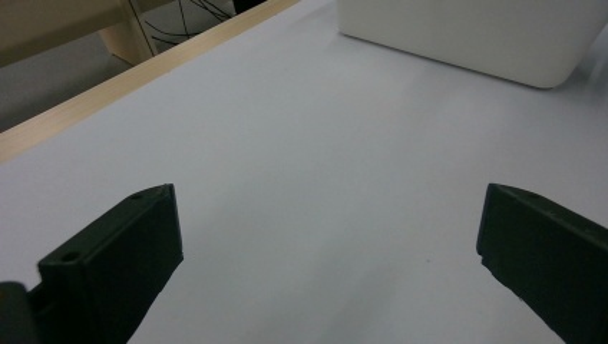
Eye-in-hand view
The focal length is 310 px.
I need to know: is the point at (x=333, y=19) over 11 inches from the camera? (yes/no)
Yes.
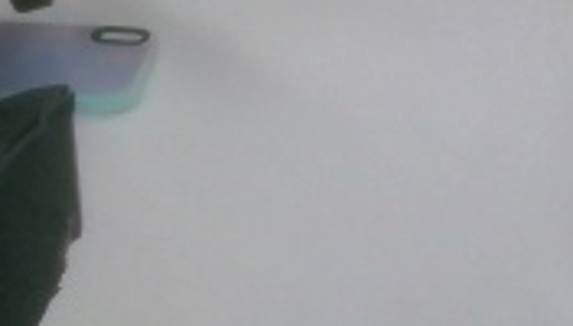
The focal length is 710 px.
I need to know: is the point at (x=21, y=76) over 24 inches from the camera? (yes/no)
No.
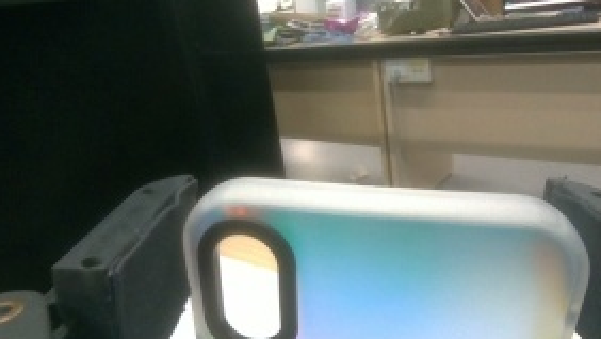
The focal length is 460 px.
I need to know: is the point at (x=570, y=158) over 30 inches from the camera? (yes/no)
Yes.
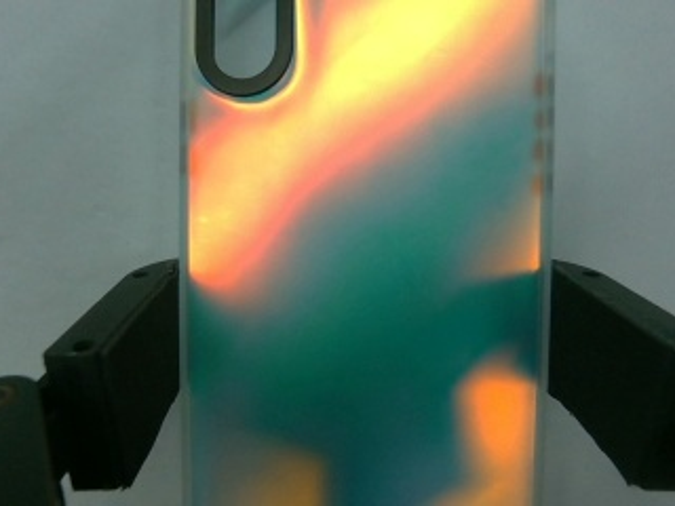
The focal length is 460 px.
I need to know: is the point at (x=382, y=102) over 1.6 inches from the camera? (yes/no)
Yes.
